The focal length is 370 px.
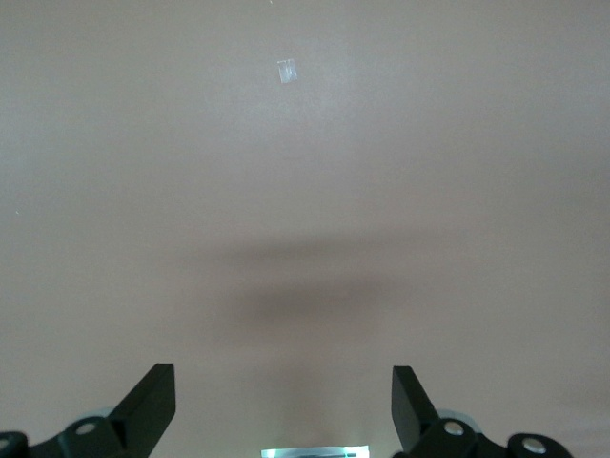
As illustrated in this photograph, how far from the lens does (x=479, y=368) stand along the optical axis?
2.061 feet

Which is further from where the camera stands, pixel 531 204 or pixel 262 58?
pixel 531 204

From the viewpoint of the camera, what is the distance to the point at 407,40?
0.517m

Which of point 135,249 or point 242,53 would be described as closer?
point 242,53

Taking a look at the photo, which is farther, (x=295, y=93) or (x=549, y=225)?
(x=549, y=225)

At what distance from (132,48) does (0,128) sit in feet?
0.775

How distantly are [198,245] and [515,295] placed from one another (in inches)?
20.38

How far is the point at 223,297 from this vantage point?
60.3 cm

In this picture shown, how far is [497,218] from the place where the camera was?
0.572 m

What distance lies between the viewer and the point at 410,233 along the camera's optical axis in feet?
1.895

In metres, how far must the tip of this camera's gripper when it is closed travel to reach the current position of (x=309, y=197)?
0.419

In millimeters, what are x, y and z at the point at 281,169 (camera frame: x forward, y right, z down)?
(558, -40, -96)

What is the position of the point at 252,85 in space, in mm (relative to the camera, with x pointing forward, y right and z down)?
(532, -81, -213)

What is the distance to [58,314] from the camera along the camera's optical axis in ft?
2.006

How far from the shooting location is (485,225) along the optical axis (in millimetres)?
574

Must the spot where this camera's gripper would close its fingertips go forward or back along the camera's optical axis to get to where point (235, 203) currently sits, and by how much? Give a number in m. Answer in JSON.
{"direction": "forward", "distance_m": 0.405}

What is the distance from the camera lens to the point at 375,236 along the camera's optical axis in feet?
1.899

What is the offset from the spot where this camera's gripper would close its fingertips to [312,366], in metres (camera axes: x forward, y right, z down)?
(0.465, 0.017, 0.166)

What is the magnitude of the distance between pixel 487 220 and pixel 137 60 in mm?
573

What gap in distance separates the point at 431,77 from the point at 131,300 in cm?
58.0

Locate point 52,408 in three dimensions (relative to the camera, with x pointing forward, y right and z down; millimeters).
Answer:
(650, -453, 312)

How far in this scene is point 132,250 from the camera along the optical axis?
587 mm

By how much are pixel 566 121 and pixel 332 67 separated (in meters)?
0.354

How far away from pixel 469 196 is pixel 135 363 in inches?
24.19

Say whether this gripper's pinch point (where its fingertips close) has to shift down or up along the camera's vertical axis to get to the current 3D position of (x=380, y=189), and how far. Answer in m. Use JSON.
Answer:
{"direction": "up", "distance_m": 0.129}
